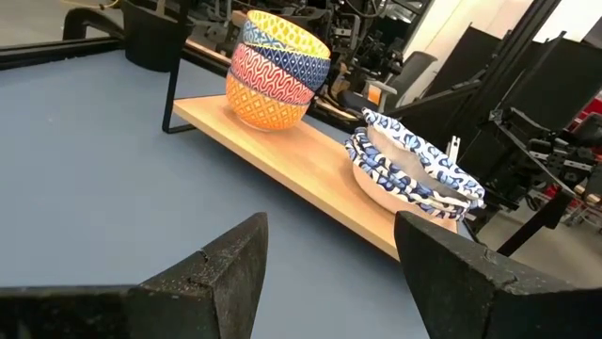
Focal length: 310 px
Along the approach direction, how far is the top bowl at [273, 24] past the fingertips (inches)? Roughly is fine. Tell me briefly.
Looks like 12 inches.
I need the approach-axis distance from the fingertips to the orange bowl at [268, 114]. [inches] Roughly is fine. Tell me briefly.
12 inches ahead.
What vertical correction in the tool frame aligns the tool tip with the top bowl at [273, 24] (inches)? Roughly is fine. Tell me briefly.
Nudge it 4 inches up.
do i go right to grab the orange bowl at [268, 114]? (yes/no)
no
How far do the fingertips need to slide left or right to match up with the top bowl at [273, 24] (inches)? Roughly is fine. Tell me briefly.
Roughly 2 inches left for the top bowl at [273, 24].
